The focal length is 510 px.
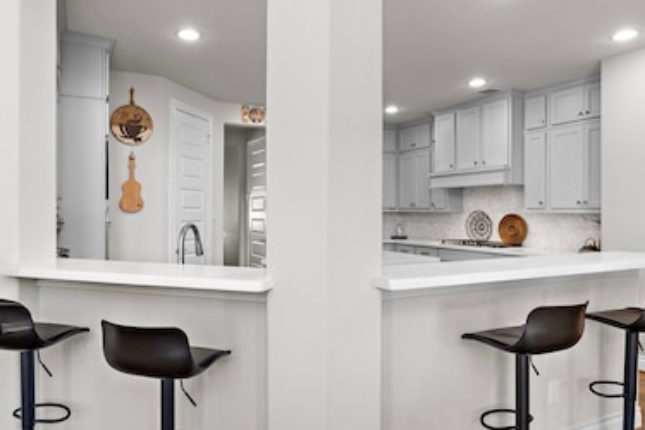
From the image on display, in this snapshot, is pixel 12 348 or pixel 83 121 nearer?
pixel 12 348

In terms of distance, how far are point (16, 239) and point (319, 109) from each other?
1.50m

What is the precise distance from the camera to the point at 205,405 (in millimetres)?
2051

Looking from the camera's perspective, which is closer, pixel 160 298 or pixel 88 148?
pixel 160 298

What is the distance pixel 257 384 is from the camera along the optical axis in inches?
78.1

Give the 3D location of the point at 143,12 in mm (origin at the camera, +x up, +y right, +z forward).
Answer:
(1256, -1116, 3103)

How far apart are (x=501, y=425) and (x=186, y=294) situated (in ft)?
5.04

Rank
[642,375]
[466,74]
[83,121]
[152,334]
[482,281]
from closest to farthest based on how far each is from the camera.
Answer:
[152,334] < [482,281] < [83,121] < [642,375] < [466,74]

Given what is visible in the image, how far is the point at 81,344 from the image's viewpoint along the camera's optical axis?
2.19m

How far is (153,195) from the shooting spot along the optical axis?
470cm

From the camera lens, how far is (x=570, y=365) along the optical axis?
2655 millimetres

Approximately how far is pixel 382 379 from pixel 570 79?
3.93 m

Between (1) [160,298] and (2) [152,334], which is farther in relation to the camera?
(1) [160,298]

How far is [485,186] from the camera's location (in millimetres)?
5978

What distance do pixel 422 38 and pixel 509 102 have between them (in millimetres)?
1922

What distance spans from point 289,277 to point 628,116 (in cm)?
348

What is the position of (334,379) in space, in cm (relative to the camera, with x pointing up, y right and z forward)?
(-57, 4, 178)

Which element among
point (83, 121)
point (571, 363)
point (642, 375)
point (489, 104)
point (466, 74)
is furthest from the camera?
point (489, 104)

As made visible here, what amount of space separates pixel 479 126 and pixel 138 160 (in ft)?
11.7

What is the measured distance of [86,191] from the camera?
10.8ft

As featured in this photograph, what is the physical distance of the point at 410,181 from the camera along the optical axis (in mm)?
6838

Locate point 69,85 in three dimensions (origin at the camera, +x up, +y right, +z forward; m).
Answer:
(0.87, -1.70, 3.32)

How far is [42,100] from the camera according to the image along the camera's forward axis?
2.29 metres
